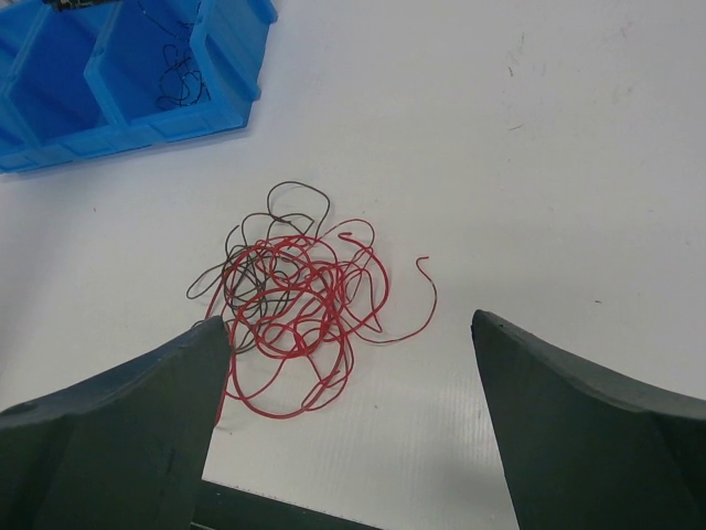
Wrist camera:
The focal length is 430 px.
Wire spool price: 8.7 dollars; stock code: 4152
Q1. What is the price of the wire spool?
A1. The wire spool costs 8.7 dollars.

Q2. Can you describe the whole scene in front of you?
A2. I'm looking down at a white surface with a loose tangle of red and dark strands on it. A blue container with compartments sits in the upper left, with some thin dark strands inside it. My two dark gripper fingers show at the bottom left and right.

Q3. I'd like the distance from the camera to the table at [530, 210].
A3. Roughly 35.8 cm.

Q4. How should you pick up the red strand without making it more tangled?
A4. Grip it gently near a loose end and lift slowly, easing it free of the other loops instead of pulling hard.

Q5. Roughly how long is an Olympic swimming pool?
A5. 50 metres

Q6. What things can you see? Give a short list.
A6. Red strand, dark strands, blue divided container, white surface, gripper fingers

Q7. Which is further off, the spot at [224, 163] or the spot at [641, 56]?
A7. The spot at [224, 163].

